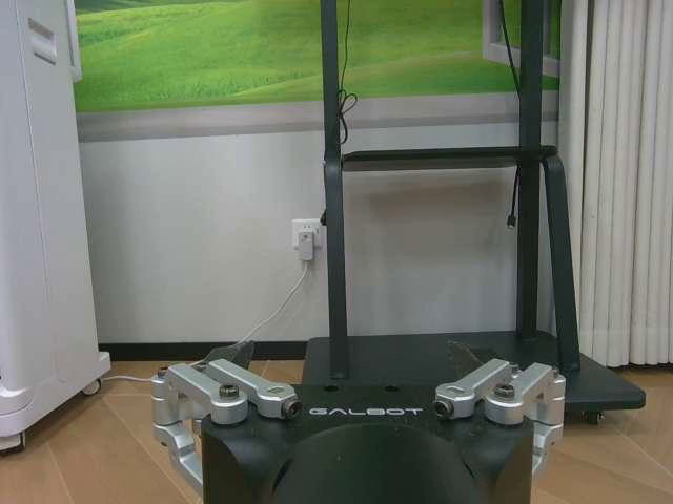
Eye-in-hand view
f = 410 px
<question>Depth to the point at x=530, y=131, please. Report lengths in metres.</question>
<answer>It's about 1.065 metres away.</answer>
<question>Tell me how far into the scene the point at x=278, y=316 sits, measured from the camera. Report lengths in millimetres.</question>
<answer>Around 1276 millimetres.</answer>
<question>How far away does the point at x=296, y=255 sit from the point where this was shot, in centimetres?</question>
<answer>It's roughly 125.0 centimetres from the lens.</answer>
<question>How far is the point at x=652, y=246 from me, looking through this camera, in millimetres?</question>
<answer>Estimated at 1052 millimetres.</answer>
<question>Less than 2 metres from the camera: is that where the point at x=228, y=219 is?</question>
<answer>Yes.</answer>
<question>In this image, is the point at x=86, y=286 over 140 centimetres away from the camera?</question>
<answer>No.</answer>
